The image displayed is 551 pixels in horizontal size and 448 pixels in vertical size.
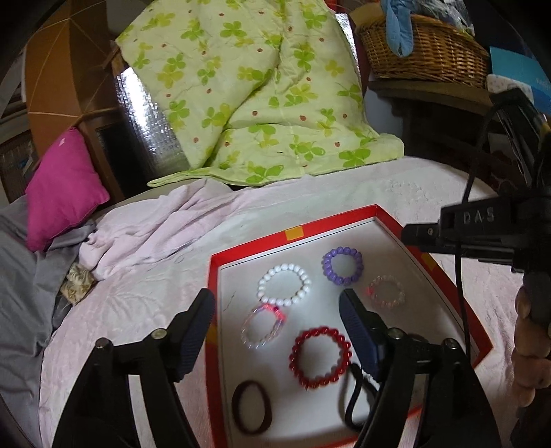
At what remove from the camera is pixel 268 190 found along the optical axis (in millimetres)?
508

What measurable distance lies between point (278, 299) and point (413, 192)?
0.353m

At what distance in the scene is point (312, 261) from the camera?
0.909 feet

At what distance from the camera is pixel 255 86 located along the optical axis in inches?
24.00

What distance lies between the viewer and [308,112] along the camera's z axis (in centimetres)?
60.6

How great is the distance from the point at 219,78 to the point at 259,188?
452mm

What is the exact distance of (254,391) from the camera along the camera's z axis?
0.528 feet

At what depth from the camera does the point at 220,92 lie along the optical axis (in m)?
0.583

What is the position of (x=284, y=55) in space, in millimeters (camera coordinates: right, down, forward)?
(35, -659, 563)

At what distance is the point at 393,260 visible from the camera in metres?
0.242

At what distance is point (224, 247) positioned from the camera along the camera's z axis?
0.368 metres

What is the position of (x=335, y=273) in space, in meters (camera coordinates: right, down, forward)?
(0.072, 0.044, 0.246)

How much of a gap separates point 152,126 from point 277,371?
95.2cm

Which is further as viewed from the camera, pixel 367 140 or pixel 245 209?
pixel 367 140

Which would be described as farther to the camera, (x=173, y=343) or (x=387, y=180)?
(x=387, y=180)

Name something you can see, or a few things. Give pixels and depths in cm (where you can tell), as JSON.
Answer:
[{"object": "red-rimmed shallow box", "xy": [255, 244], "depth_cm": 30.3}, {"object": "wicker basket", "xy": [424, 52]}, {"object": "green clover quilt", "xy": [255, 86], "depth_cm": 61.0}, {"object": "dark hair tie", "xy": [251, 407]}, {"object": "beaded bracelet", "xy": [263, 326]}, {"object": "magenta pillow", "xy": [64, 188]}]

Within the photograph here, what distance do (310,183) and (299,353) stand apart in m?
0.384

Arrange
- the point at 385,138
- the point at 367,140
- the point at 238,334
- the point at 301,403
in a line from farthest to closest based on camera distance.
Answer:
the point at 367,140 → the point at 385,138 → the point at 238,334 → the point at 301,403
